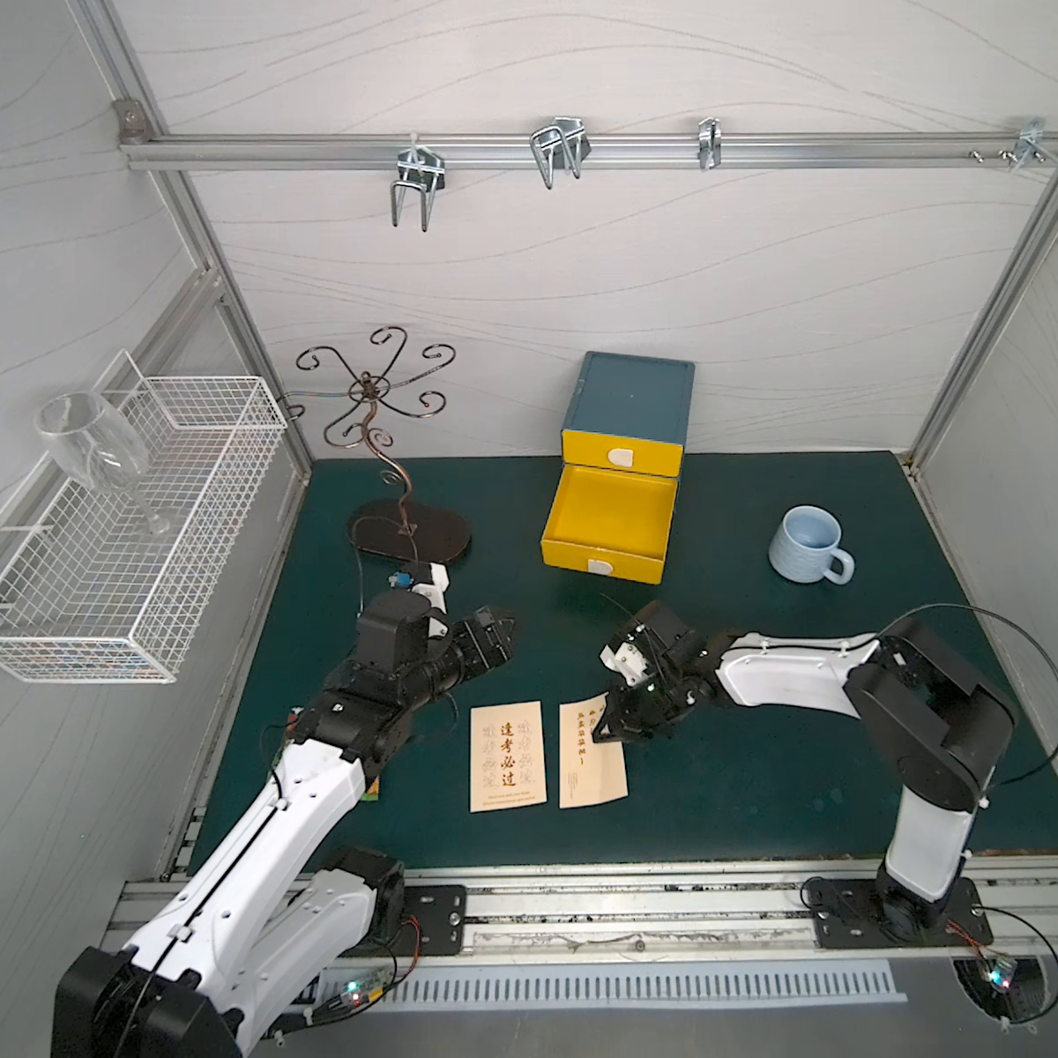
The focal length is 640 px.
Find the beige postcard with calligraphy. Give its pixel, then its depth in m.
(507, 761), 0.872 m
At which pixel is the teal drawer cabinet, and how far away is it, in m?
(622, 395), 1.027 m
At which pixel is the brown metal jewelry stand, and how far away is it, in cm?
(410, 531), 111.2 cm
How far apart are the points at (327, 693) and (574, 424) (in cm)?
53.6
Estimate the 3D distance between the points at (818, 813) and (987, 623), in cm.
48.5
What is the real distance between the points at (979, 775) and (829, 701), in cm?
12.0
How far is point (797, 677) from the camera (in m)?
0.584
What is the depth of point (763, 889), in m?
0.789
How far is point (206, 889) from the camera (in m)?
0.438
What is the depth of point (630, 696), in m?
0.813
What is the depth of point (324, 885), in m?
0.619
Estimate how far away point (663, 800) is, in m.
0.843
